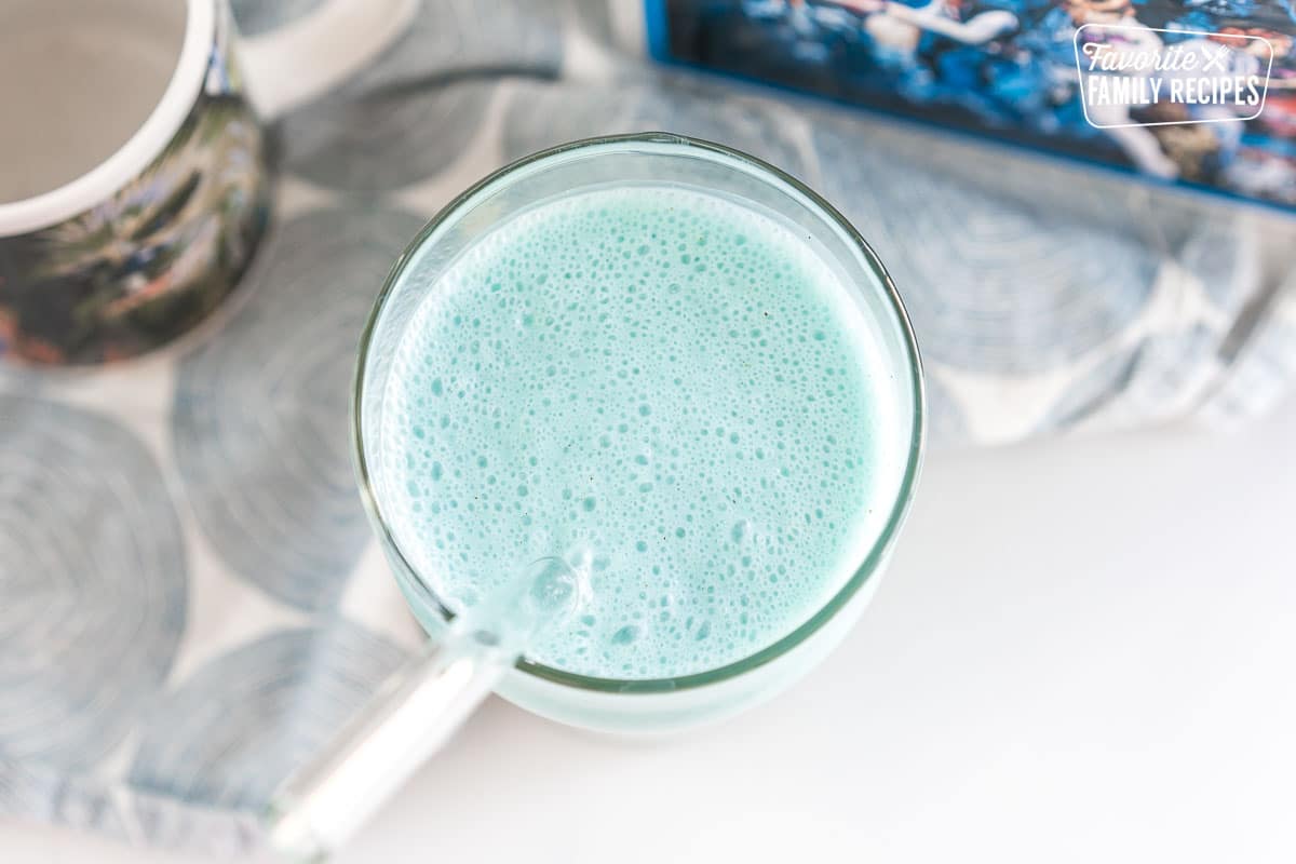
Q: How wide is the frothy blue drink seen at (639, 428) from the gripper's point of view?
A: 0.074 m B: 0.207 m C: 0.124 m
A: A: 0.074 m
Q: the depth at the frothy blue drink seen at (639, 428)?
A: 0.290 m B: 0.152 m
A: A: 0.290 m
